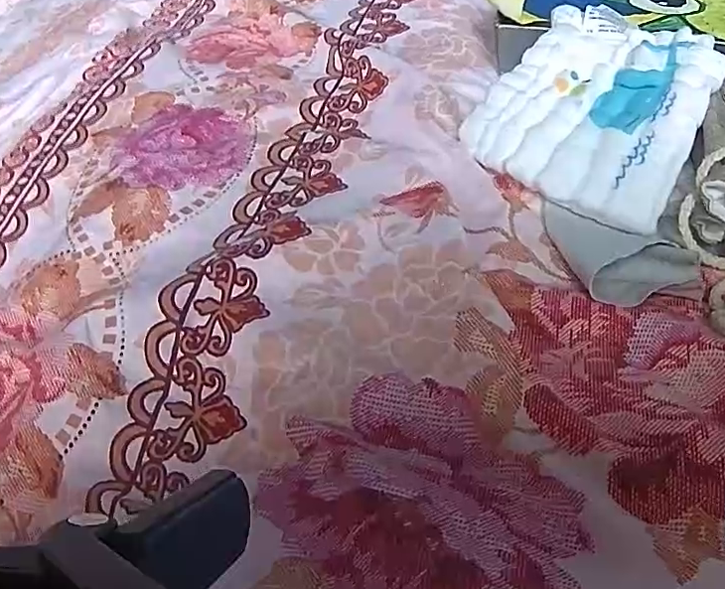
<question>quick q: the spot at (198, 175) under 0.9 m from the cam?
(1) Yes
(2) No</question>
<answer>(1)</answer>
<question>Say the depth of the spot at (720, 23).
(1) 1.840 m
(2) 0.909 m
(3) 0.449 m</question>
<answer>(3)</answer>
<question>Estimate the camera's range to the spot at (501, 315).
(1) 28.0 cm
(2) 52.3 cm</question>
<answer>(1)</answer>
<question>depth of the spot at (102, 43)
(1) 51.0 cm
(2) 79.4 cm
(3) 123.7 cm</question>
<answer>(1)</answer>
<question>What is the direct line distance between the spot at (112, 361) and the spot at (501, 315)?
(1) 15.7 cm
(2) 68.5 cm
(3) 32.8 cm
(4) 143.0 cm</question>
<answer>(1)</answer>
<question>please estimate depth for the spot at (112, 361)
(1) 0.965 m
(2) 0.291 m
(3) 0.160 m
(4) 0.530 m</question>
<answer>(2)</answer>
